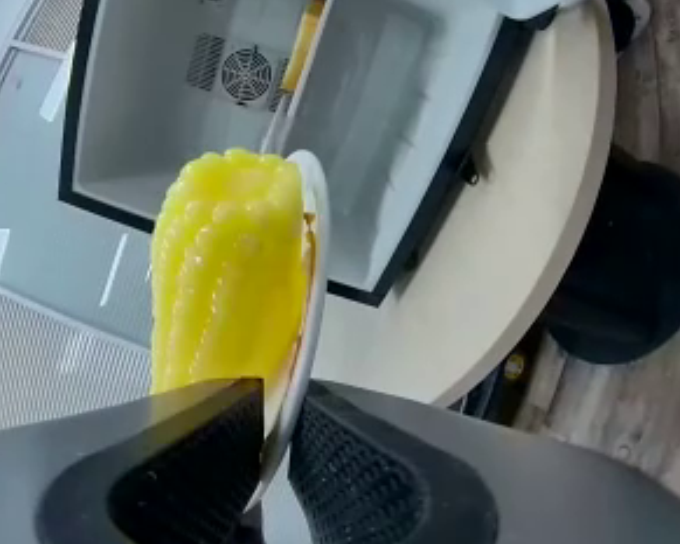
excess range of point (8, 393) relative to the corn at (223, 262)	106.5 cm
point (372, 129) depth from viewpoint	53.6 cm
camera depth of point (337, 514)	9.1 cm
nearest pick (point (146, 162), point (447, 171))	point (447, 171)
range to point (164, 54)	41.4 cm
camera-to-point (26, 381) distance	119.1 cm
